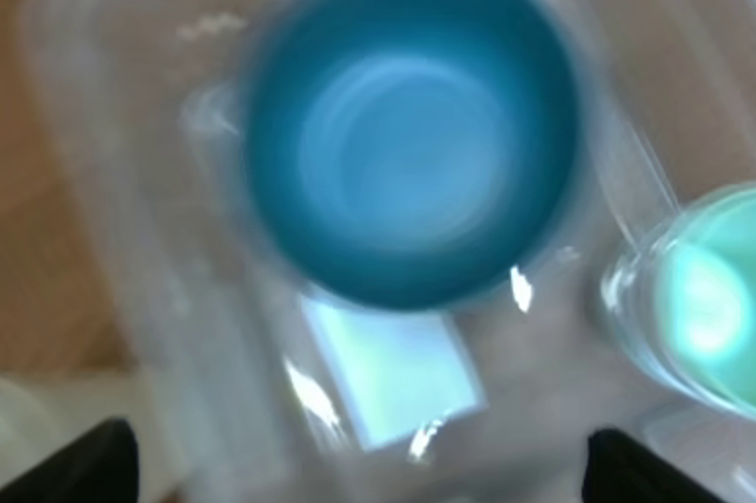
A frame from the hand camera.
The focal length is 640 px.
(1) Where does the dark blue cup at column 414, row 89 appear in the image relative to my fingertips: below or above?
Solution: In the image, the dark blue cup at column 414, row 89 is above the fingertips.
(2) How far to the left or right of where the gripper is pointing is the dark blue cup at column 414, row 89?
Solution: About 0.026 m right, I think.
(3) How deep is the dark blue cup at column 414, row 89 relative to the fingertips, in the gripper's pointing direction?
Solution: 0.276 m forward.
